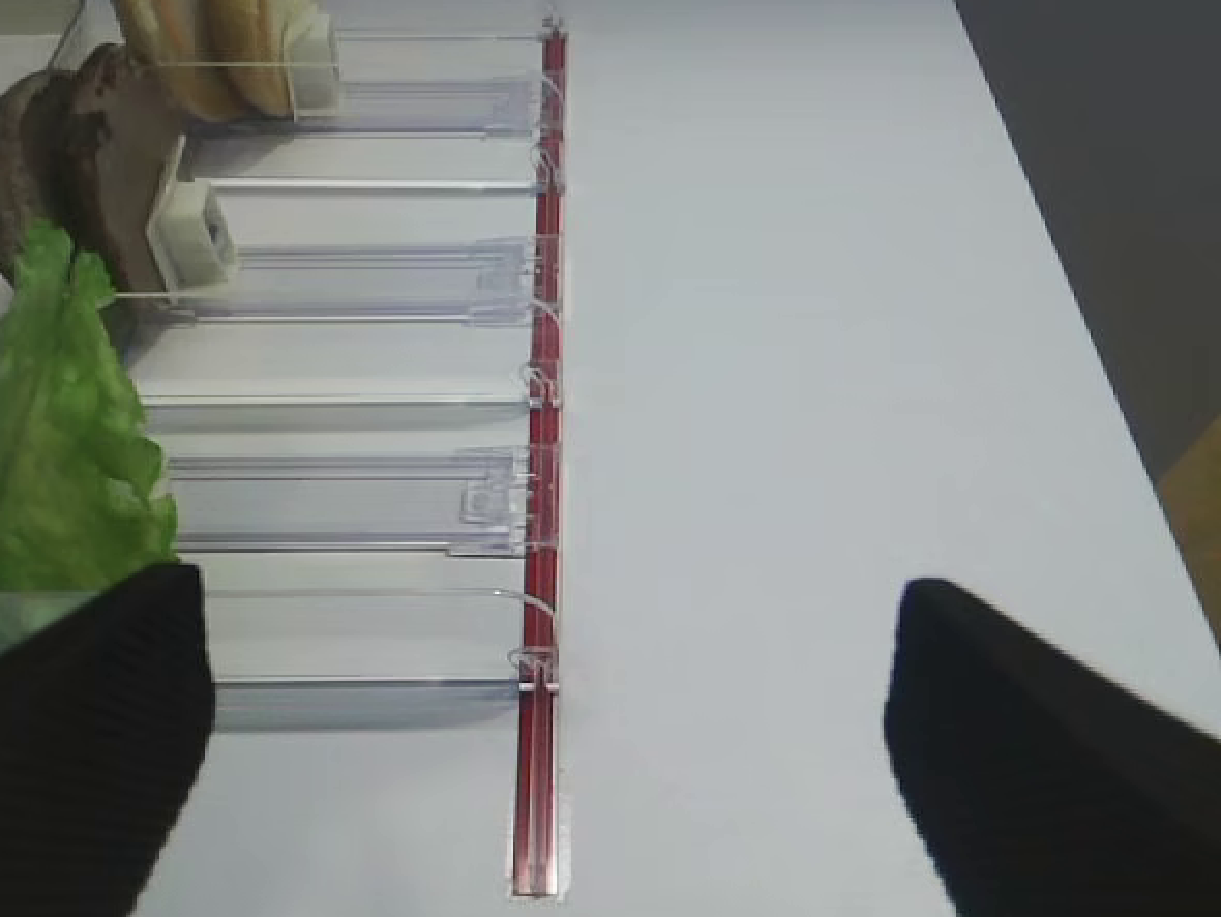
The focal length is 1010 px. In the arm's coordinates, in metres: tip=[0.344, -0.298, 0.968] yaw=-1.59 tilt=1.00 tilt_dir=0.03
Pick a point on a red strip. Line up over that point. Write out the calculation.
Red strip: at (543, 468)
Spot straight below the gripper: (609, 897)
Gap right in the picture ≈ -0.020 m
Gap up in the picture ≈ 0.134 m
Picture right, in the arm's axes = (cos(yaw), sin(yaw)) = (cos(-1.59), sin(-1.59)) = (-0.019, -1.000)
Picture up, in the arm's axes = (-sin(yaw), cos(yaw)) = (1.000, -0.019)
Move = gap right × picture right + gap up × picture up = -0.020 × (-0.019, -1.000) + 0.134 × (1.000, -0.019) = (0.134, 0.017) m
Target = tip + move = (0.344, -0.298) + (0.134, 0.017) = (0.478, -0.281) m
Distance to move = √(0.134² + 0.017²) = 0.135 m
Lined up before moving (within 0.02 m)? 0.135 ≥ 0.02, so no
